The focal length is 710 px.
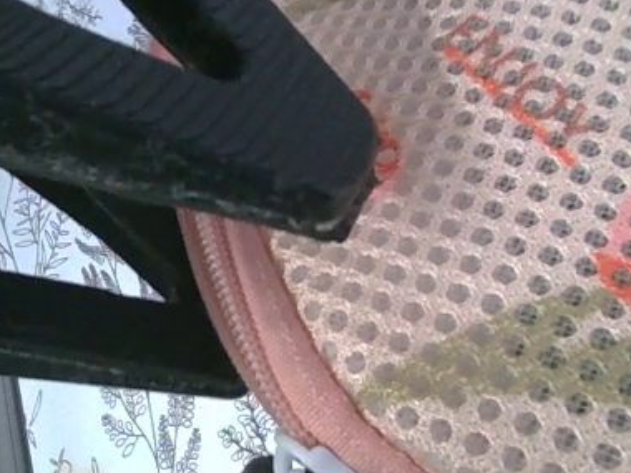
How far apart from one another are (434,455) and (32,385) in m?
0.190

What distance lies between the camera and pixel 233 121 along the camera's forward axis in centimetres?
6.4

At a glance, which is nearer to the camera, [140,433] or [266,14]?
[266,14]

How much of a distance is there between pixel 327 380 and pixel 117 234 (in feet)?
0.140

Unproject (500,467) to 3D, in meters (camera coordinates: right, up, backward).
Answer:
(0.018, -0.022, -0.069)

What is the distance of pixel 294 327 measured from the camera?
0.256 ft

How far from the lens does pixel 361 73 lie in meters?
0.093

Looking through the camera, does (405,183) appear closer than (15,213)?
Yes

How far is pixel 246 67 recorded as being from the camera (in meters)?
0.069

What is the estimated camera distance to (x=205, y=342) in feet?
0.301

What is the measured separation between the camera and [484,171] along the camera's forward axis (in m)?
0.085

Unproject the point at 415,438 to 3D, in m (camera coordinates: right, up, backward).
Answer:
(0.010, -0.020, -0.071)

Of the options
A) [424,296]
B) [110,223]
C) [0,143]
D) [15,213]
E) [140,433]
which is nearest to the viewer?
[0,143]

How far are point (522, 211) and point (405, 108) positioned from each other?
20mm

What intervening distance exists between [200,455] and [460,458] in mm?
131

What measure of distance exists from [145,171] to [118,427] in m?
0.162

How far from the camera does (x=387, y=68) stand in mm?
93

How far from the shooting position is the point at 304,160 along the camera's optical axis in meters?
0.066

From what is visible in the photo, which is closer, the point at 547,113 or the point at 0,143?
the point at 0,143

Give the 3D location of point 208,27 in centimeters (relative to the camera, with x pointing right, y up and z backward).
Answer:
(-1.1, 2.1, -7.1)

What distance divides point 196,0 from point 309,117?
0.054 ft

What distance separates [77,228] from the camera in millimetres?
238

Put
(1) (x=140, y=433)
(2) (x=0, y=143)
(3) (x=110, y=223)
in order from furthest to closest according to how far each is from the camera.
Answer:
(1) (x=140, y=433) → (3) (x=110, y=223) → (2) (x=0, y=143)
